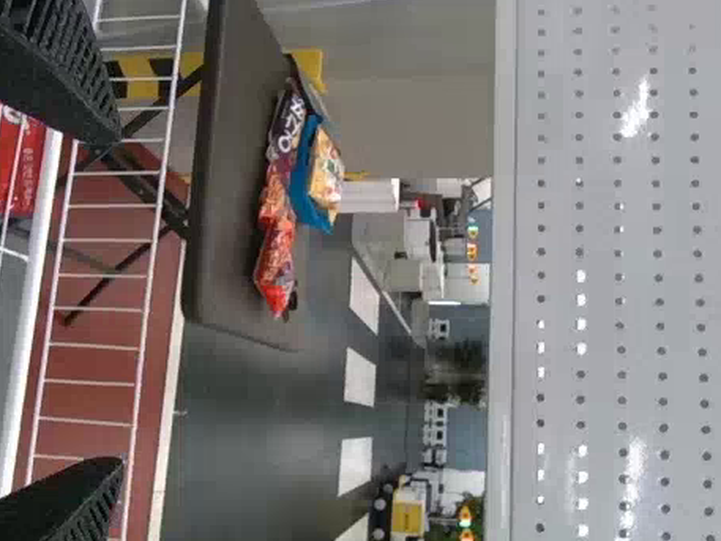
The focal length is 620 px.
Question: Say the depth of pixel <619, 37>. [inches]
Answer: 17.2 inches from the camera.

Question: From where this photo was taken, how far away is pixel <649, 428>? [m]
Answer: That's 0.374 meters.

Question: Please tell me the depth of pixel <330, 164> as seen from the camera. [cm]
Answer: Looks like 169.6 centimeters.

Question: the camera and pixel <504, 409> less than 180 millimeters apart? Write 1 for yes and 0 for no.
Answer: 0

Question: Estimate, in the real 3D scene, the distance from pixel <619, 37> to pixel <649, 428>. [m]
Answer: My estimate is 0.268 meters.

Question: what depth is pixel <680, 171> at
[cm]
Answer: 41.0 centimeters, roughly.

